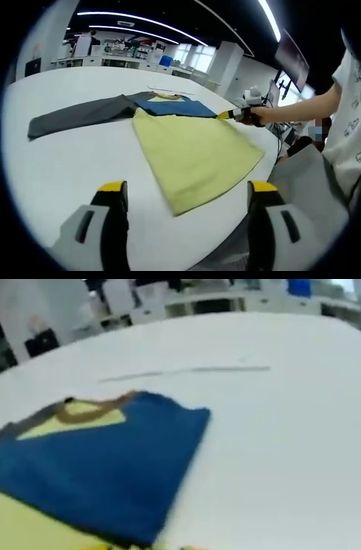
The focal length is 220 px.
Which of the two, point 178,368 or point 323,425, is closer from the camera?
point 323,425

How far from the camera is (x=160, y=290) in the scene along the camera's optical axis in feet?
6.848

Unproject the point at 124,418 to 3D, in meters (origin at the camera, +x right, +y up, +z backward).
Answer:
(-0.065, -0.004, -0.248)

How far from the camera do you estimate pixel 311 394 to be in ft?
0.791

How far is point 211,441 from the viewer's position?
0.647ft

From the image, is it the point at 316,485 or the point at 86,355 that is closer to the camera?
the point at 316,485

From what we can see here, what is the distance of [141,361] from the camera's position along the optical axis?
1.443 feet

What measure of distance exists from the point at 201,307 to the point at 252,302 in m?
1.213

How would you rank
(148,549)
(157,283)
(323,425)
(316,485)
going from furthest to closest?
(157,283) > (323,425) > (316,485) > (148,549)

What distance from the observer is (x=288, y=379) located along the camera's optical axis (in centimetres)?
27.9

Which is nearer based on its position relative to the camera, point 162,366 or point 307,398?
point 307,398

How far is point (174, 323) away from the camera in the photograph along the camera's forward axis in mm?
787

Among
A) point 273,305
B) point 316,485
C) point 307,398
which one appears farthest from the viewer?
point 273,305

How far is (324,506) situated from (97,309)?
2.690 m

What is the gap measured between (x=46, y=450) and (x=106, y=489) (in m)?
0.120

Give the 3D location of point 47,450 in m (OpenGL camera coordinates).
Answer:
(-0.157, -0.040, -0.222)

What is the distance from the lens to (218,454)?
18.3 centimetres

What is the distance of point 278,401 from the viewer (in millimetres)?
238

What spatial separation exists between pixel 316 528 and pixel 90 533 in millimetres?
158

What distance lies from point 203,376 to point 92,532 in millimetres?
258

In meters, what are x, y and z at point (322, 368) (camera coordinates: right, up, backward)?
(0.236, 0.083, -0.301)

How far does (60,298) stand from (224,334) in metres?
2.735

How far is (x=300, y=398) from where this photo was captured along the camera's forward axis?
237 millimetres
